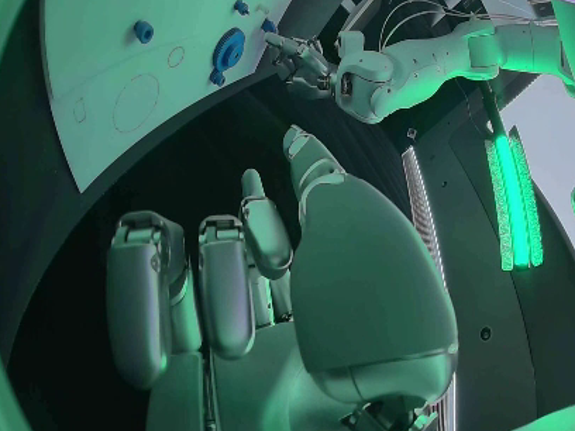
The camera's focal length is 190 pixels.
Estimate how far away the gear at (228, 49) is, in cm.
24.3
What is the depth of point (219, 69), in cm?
24.7
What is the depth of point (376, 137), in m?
2.279
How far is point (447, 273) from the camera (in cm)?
133.6
